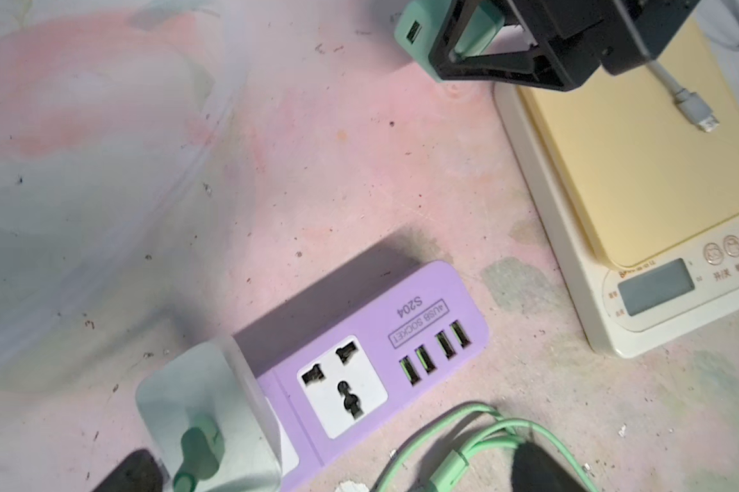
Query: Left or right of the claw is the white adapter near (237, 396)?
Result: left
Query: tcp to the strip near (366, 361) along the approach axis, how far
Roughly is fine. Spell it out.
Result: nine centimetres
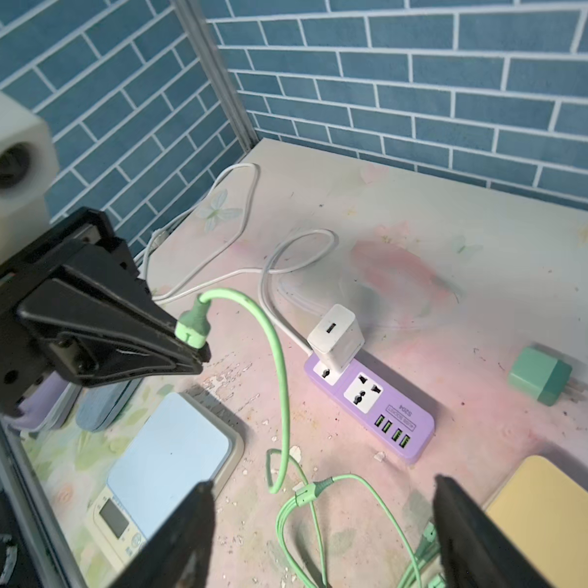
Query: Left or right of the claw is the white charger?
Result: right
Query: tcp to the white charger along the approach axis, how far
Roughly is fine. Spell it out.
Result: twenty-four centimetres
